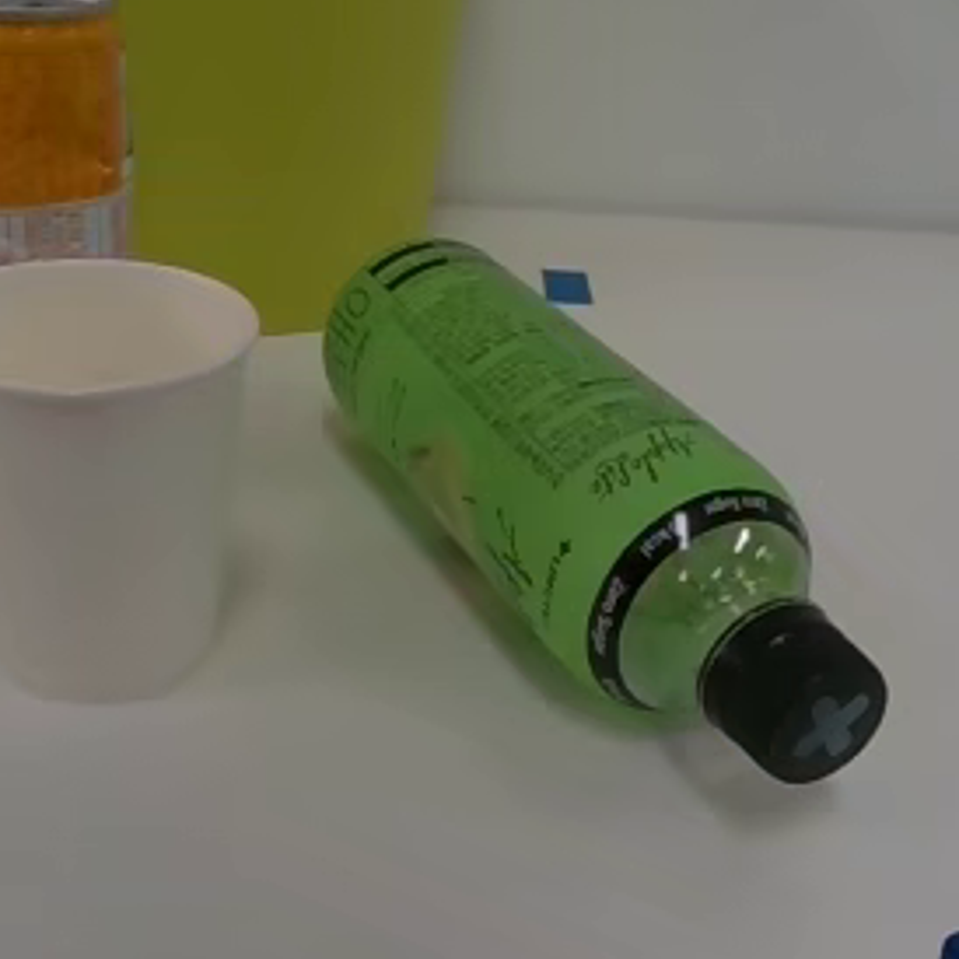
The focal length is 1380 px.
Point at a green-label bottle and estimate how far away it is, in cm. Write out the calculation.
Location: (586, 474)
Edges: (519, 624), (690, 411)
Size in the image = √((690 − 519)² + (624 − 411)²) = 273 px
True size ≈ 6.2 cm
Depth = focal length × true size / size in the image = 1380 × 6.2 / 273 = 31.3 cm
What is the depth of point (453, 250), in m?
0.393
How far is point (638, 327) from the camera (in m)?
0.528
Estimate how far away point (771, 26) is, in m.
0.608
